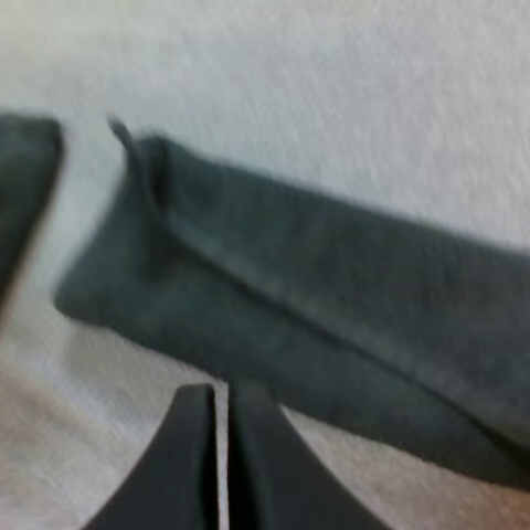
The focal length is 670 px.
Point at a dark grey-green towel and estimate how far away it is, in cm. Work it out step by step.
Location: (383, 325)
Endpoints: (288, 405), (355, 205)
Span in the image = sqrt((355 - 288)**2 + (405 - 205)**2) = 211 px
Physical span ~ 10.7 cm
Distance from the camera = focal length * physical span / span in the image = 670 * 10.7 / 211 = 34.0 cm
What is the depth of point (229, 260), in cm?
36.9
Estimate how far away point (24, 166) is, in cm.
46.6
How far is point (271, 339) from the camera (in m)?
0.340
